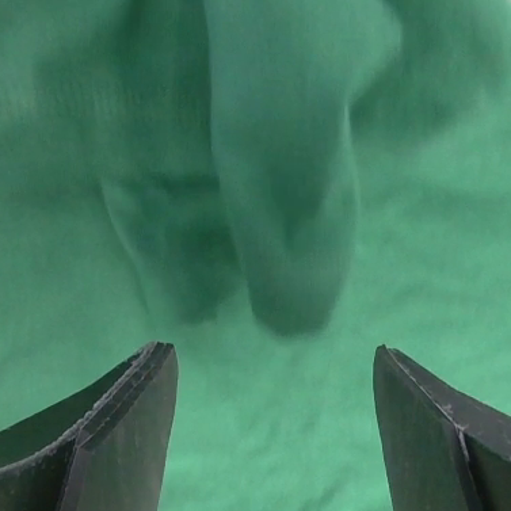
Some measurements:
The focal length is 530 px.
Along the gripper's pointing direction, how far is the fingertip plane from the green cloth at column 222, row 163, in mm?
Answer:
17
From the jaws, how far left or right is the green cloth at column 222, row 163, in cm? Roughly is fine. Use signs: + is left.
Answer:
1
